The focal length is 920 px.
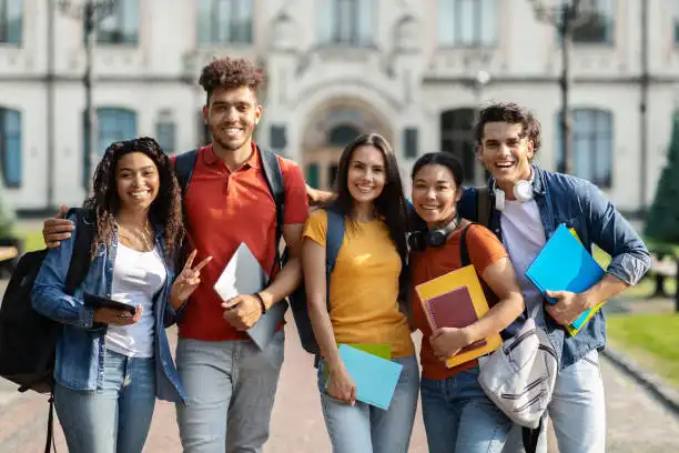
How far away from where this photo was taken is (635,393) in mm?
8094

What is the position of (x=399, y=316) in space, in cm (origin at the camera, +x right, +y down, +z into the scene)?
(27, 40, 410)

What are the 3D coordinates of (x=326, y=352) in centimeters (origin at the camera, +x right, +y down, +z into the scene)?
(-6, 55, 399)

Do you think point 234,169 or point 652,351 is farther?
point 652,351

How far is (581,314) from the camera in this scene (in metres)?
4.02

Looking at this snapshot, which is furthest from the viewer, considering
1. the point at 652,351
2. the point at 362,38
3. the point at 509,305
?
the point at 362,38

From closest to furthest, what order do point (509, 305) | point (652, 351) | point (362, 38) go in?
point (509, 305)
point (652, 351)
point (362, 38)

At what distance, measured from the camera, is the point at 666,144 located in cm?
3156

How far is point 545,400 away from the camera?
3881 millimetres

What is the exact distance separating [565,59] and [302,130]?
11399mm

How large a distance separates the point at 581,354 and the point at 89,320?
83.1 inches

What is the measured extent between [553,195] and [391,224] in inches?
28.9

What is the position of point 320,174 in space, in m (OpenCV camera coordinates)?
(-0.67, -1.77, 31.64)

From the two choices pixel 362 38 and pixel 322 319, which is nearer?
pixel 322 319

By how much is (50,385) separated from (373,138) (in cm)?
179

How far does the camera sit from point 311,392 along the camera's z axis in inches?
318

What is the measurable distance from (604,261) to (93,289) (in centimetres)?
1609

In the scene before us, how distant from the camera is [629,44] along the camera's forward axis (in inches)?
1251

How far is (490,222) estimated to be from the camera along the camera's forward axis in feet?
13.6

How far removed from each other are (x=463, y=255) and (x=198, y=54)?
2842cm

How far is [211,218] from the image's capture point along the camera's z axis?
168 inches

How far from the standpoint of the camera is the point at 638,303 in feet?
46.2

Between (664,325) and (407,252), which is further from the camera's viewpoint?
(664,325)
